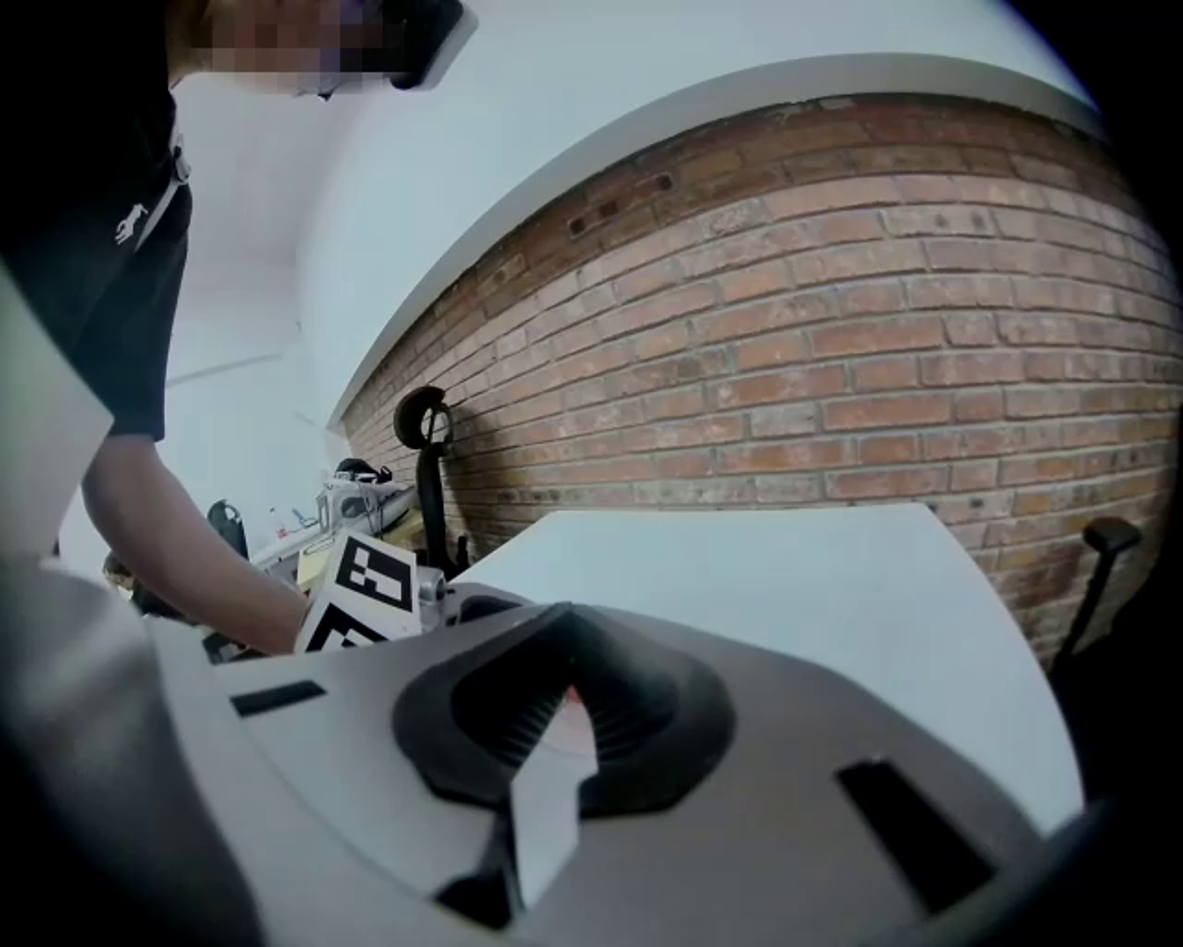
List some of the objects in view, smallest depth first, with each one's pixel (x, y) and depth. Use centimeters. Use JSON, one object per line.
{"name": "black and white marker cube", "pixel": [366, 592], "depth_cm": 13.1}
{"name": "black office chair", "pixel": [422, 420], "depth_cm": 74.3}

